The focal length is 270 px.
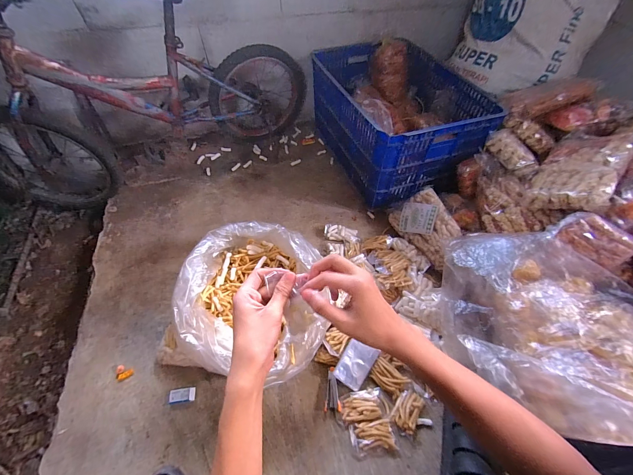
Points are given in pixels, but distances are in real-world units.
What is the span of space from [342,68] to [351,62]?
0.041m

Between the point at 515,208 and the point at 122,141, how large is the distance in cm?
140.2

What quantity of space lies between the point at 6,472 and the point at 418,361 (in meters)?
0.908

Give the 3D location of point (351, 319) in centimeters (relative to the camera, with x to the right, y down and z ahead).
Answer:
(4.2, 9.8, 32.2)

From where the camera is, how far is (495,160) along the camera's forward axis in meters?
0.818

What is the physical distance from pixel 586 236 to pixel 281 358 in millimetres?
723

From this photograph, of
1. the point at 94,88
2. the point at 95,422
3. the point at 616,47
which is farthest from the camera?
the point at 616,47

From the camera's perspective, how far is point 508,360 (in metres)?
0.473

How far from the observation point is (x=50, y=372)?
2.277 feet

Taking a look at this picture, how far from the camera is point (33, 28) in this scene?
30.21 inches

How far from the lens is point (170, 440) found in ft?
1.902

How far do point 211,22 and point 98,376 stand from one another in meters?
1.075

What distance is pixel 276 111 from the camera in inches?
43.68

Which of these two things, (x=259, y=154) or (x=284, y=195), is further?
(x=259, y=154)

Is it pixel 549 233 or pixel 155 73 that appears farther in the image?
pixel 155 73

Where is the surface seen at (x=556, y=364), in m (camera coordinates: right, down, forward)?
(0.435, 0.230, 0.493)

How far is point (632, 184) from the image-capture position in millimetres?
634

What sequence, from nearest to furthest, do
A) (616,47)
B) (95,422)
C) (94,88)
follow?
(95,422) < (94,88) < (616,47)

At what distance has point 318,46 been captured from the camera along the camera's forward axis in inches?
40.18

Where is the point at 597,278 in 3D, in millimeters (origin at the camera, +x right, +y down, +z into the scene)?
(595, 87, 576)

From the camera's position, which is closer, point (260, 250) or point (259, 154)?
point (260, 250)

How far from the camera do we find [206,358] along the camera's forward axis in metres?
0.533

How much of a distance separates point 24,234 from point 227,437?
1.144m
